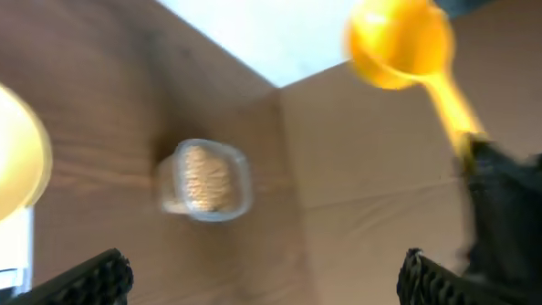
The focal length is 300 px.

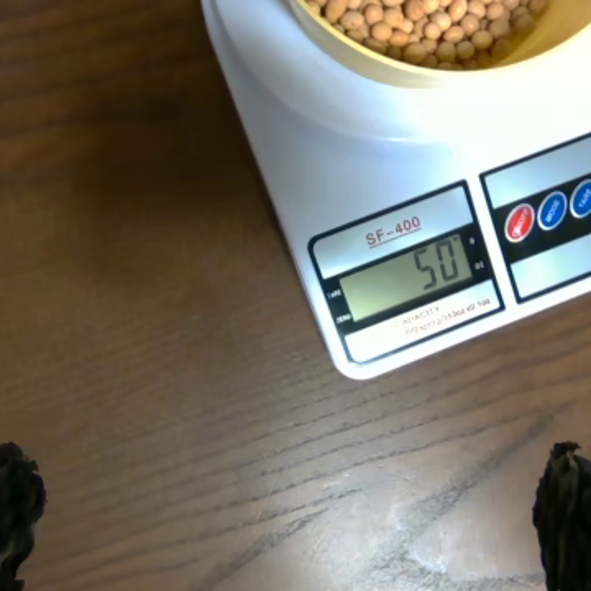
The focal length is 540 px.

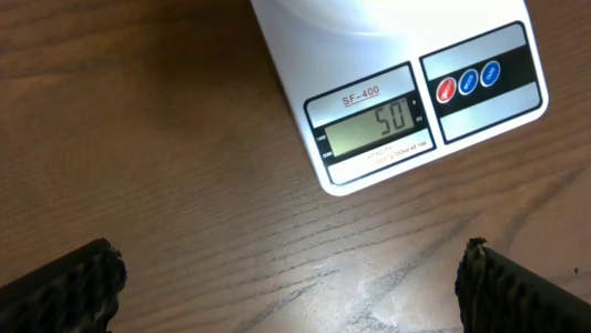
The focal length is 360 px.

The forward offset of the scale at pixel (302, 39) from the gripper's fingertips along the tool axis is 5.4 inches.
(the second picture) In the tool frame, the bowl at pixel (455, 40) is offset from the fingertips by 2.2 inches right, 2.8 inches up and 5.1 inches forward.
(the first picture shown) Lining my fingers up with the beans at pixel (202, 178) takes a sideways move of 3.9 inches left.
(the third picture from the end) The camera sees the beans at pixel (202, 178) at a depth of 17.7 inches.
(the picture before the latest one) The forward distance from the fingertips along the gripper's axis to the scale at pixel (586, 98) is 6.0 inches.
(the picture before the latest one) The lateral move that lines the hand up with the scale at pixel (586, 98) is 4.6 inches right.
